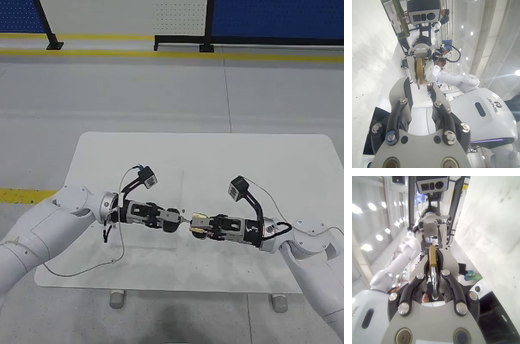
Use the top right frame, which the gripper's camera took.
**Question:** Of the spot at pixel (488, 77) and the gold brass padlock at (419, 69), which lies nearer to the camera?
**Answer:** The closer one is the gold brass padlock at (419, 69).

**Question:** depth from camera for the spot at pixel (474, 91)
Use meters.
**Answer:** That's 0.466 meters.

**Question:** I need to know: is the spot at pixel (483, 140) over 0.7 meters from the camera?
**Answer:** No

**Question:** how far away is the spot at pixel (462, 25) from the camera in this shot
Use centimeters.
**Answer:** 460.8 centimeters.

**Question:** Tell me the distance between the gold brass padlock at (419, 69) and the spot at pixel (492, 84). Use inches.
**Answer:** Close to 225.8 inches.

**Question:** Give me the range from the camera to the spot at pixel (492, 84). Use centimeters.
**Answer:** I'd estimate 485.4 centimeters.

